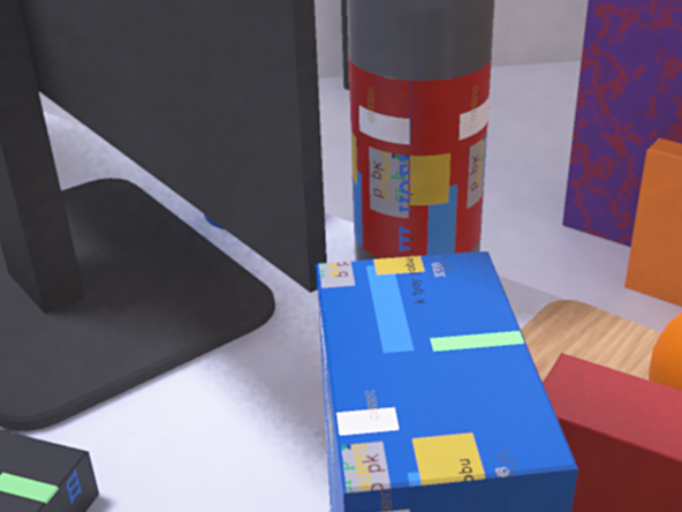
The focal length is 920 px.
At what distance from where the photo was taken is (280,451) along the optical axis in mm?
452

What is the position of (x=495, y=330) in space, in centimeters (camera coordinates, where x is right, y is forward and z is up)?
(4.4, 25.9, -2.1)

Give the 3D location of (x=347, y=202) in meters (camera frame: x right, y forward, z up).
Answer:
(0.017, 2.418, 0.141)

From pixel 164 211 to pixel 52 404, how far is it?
0.195m

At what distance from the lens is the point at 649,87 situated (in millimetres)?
1973

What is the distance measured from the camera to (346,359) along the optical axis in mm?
250

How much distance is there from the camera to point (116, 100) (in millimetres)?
404

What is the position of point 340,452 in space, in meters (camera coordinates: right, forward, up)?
(0.000, 0.221, -0.047)

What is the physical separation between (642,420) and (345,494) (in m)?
0.205

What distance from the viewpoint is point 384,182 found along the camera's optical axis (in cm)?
49.3

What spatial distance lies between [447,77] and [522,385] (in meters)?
0.250

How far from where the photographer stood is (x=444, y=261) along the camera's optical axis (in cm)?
29.0

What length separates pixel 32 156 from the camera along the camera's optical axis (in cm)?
49.4

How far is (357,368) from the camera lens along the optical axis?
24.7cm

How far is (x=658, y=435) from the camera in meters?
0.366
